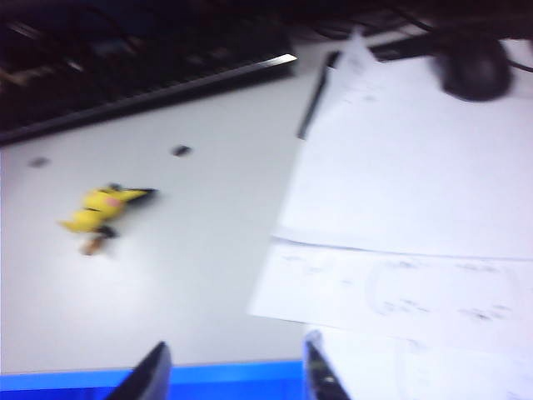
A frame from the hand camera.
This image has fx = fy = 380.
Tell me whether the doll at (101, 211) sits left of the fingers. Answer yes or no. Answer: Yes.
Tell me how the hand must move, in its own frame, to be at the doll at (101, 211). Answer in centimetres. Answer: Left by 14.4 cm, down by 10.1 cm, forward by 21.2 cm.
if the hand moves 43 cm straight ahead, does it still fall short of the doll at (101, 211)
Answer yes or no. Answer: No.
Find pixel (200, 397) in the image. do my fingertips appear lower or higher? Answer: Higher.
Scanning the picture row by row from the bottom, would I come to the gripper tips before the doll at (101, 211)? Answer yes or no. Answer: Yes.
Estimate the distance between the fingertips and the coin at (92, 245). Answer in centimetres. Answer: 27.2 cm.
